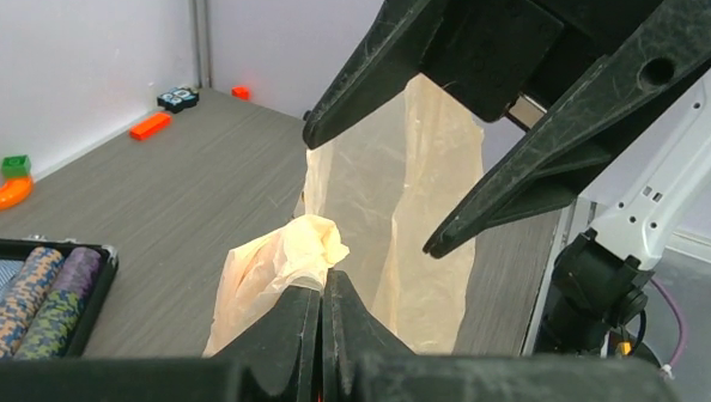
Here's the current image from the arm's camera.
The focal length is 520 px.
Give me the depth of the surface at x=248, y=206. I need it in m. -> About 0.75m.
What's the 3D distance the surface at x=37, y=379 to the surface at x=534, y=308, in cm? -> About 69cm.
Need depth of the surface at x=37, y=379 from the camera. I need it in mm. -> About 32mm.
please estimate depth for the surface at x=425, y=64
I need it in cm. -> About 20cm.
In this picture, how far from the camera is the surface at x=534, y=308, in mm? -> About 663mm.
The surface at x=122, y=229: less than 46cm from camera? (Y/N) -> N.
